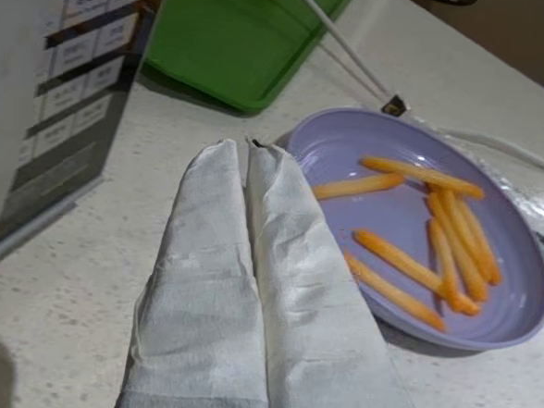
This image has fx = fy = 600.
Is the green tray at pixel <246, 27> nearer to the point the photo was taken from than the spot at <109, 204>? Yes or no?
No.
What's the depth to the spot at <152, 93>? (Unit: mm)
403
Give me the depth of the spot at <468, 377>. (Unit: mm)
369
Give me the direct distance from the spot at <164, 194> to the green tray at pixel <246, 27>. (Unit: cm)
19.7
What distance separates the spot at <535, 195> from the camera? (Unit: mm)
521
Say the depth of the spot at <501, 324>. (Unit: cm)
39.6
